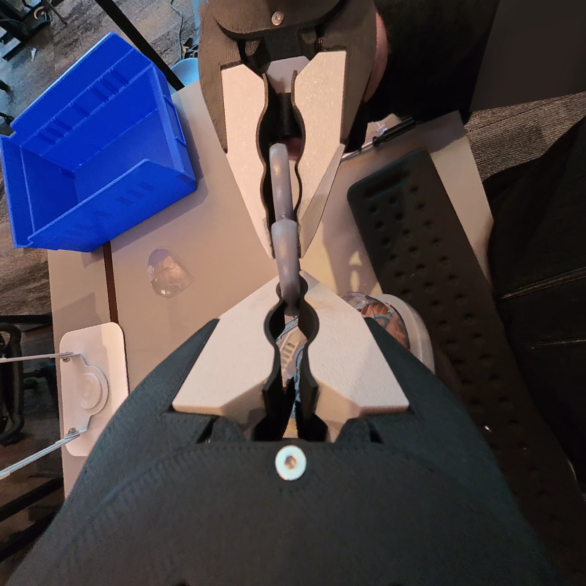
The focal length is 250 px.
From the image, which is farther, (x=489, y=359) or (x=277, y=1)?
(x=489, y=359)

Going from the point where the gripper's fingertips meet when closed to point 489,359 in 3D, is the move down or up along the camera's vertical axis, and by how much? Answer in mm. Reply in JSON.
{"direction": "down", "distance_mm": 82}

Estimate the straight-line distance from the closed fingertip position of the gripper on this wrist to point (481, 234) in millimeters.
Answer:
252

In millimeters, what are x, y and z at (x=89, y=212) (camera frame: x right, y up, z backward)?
(-300, 118, -362)

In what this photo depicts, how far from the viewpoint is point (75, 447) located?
44.9 cm

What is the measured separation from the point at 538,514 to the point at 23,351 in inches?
102.57

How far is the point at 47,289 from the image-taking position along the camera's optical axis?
1.704 meters

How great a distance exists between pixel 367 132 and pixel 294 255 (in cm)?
31.3

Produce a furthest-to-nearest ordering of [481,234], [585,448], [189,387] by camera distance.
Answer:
[481,234], [585,448], [189,387]

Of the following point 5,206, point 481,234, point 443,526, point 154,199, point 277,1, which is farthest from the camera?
point 5,206

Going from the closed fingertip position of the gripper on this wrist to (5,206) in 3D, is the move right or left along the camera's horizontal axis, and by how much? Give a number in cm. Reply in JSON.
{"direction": "left", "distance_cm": 222.1}

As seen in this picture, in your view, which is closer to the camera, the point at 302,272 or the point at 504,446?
the point at 302,272

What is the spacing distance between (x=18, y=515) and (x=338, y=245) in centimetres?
274.8

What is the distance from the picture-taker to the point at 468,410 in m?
0.254

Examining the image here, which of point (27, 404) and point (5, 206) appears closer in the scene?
point (27, 404)

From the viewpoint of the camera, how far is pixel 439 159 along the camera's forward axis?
296mm

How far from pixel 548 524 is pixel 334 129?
1.247 ft

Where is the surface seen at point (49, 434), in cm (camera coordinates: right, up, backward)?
(-158.6, -91.8, -160.0)

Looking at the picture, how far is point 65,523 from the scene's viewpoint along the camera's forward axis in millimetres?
45

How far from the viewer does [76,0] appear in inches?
69.50

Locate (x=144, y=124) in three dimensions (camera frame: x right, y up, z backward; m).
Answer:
(-0.272, 0.308, -0.449)

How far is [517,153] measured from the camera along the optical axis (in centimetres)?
92.0

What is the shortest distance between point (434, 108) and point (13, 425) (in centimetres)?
167.8

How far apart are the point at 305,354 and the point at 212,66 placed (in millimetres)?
157

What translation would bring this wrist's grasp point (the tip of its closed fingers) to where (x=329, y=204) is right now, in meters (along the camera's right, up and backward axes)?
(0.049, 0.106, -0.184)

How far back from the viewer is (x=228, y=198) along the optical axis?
1.266 ft

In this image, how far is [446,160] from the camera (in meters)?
0.294
